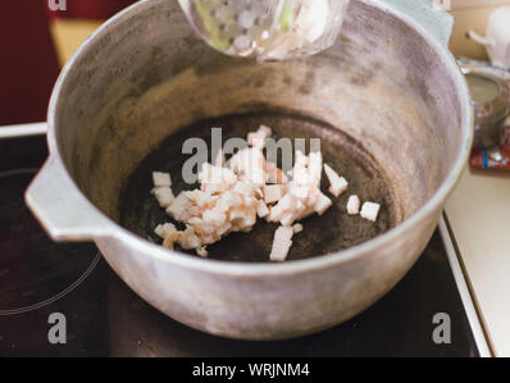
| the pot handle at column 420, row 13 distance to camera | 66.5 centimetres |
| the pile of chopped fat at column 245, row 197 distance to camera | 69.8 centimetres |
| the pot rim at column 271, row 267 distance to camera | 52.6 centimetres |
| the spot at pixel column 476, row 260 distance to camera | 68.0 centimetres |
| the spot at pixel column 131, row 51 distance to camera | 71.4 centimetres |
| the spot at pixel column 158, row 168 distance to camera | 76.3 centimetres |
